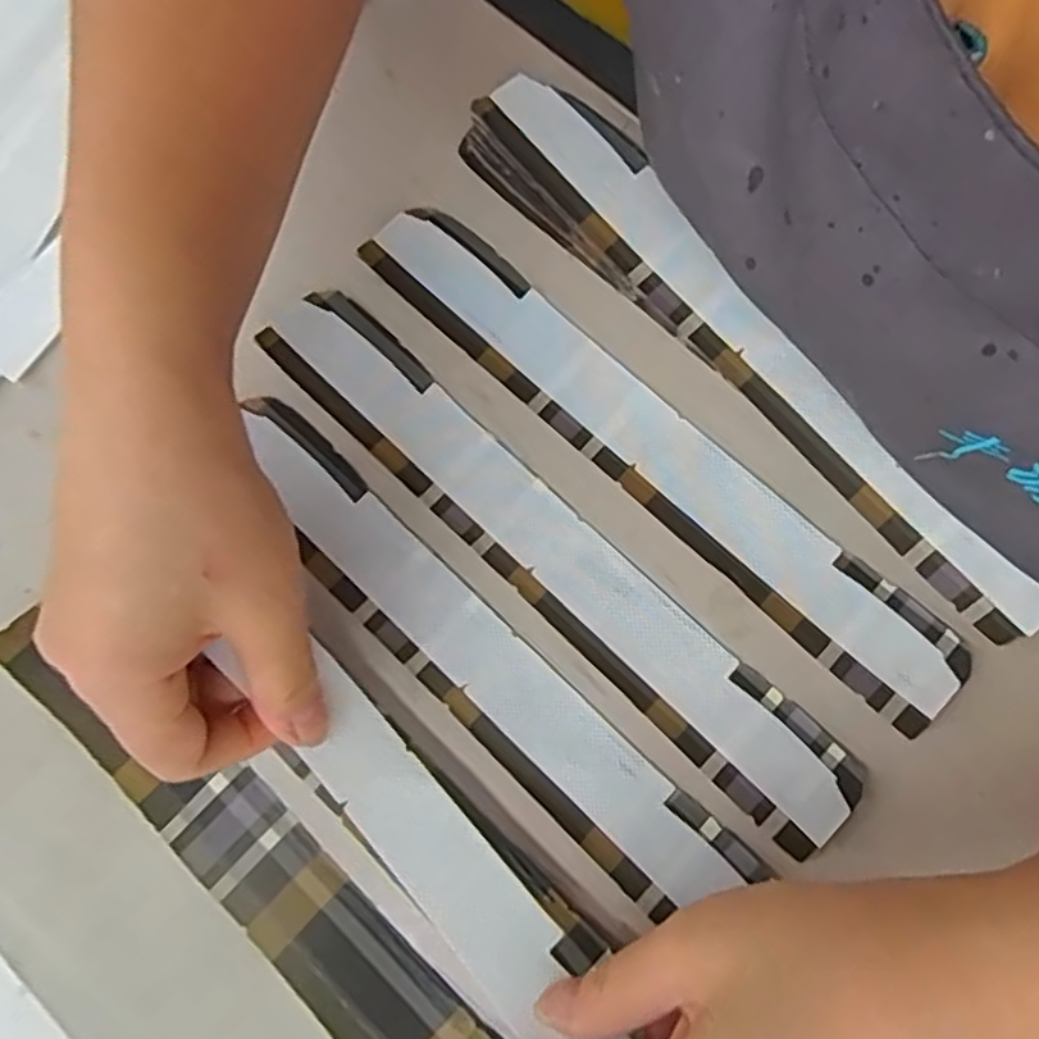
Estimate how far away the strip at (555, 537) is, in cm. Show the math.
Edges: (287, 309), (844, 817)
Real size ≈ 26.4 cm
Size in the image = √((844 - 287)² + (817 - 309)²) = 754 px
Focal length ≈ 810 px
Depth = focal length × real size / size in the image = 810 × 26.4 / 754 = 28.4 cm
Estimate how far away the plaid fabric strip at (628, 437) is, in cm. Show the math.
Edges: (395, 219), (949, 700)
Real size ≈ 26.2 cm
Size in the image = √((949 - 395)² + (700 - 219)²) = 734 px
Depth = focal length × real size / size in the image = 810 × 26.2 / 734 = 28.9 cm
